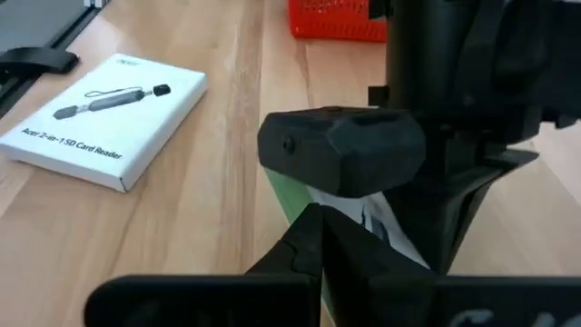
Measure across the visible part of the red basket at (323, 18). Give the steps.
Physical span: about 8.9 cm
Edge pixels: (290, 20), (369, 20)
Span in the image = 369 - 290 = 79 px
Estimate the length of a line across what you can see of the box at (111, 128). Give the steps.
Physical span: about 11.2 cm
Edge pixels: (55, 170), (191, 71)
Span in the image = sqrt((191 - 55)^2 + (170 - 71)^2) = 168 px
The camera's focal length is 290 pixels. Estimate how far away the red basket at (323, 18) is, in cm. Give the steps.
Distance = focal length * physical span / span in the image = 290 * 8.9 / 79 = 32.7 cm
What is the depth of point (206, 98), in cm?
22.9
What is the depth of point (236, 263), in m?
0.152
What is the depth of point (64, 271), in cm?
13.2
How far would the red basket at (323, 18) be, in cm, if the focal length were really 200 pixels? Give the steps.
Distance = focal length * physical span / span in the image = 200 * 8.9 / 79 = 22.5 cm
